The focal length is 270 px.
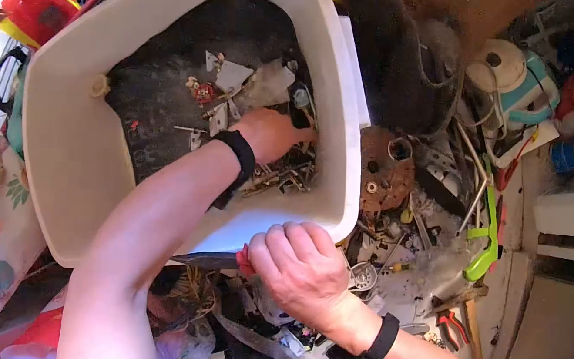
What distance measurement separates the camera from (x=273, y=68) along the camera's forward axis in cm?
50.3

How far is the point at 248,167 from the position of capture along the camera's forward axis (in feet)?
1.06

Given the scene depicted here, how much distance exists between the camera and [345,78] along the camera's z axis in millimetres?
266

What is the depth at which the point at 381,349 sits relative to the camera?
0.24 metres

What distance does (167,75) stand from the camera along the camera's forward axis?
553 mm

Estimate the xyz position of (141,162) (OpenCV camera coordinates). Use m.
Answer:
(-0.357, -0.051, 0.589)

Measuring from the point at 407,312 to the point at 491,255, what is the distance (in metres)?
0.25

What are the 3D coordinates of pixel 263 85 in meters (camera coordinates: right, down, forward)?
(-0.046, -0.185, 0.504)

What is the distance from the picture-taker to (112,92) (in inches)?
22.15

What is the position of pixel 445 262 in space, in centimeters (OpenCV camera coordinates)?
(38.5, 19.1, 54.5)

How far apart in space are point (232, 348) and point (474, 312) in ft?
2.04

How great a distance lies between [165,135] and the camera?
0.57 metres

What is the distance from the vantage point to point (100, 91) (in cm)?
46.5

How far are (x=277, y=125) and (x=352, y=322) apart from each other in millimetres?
291

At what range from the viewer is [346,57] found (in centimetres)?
26.4

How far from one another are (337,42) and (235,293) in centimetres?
48.2
